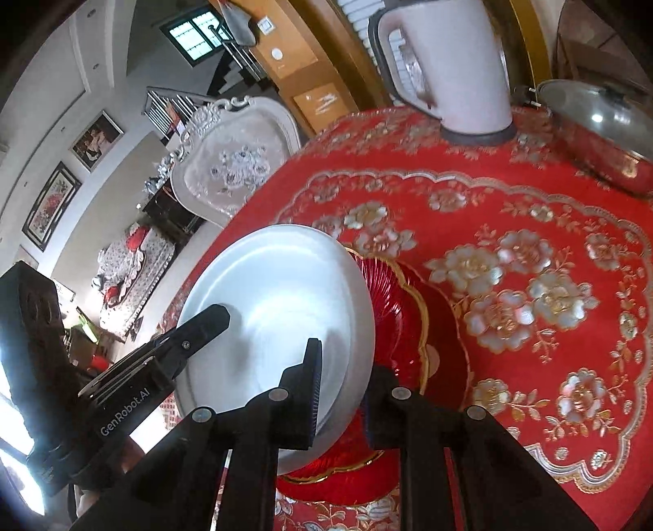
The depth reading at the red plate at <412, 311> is 0.135 metres.
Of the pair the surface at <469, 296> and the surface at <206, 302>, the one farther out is the surface at <469, 296>.
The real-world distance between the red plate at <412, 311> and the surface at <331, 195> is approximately 0.300 metres.
